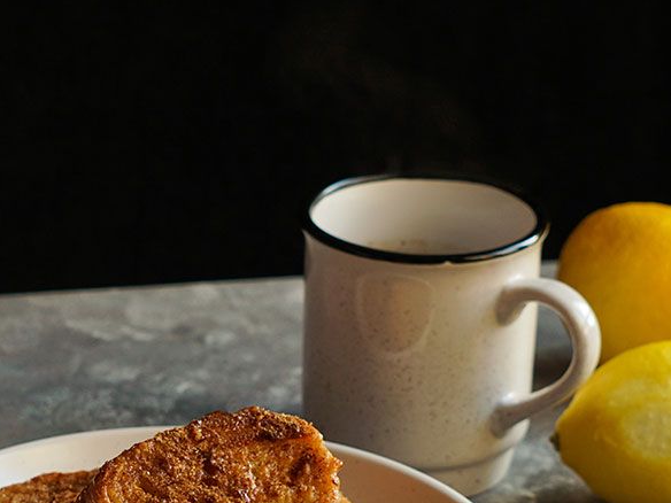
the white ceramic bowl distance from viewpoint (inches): 30
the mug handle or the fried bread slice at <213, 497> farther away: mug handle
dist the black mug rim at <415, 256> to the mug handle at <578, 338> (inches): 3
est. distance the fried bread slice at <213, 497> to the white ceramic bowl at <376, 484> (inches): 4
